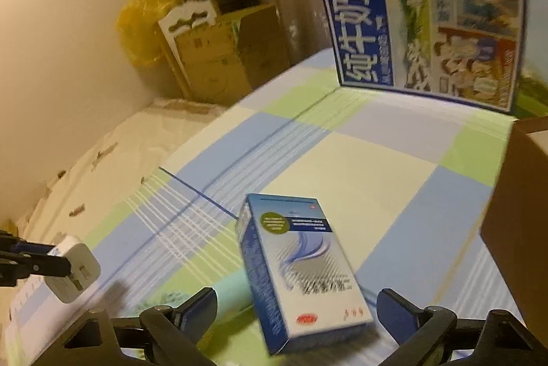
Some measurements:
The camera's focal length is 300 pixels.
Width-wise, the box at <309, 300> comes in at 7.0 centimeters.
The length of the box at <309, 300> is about 11.3 centimeters.
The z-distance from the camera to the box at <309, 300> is 18.1 centimeters.
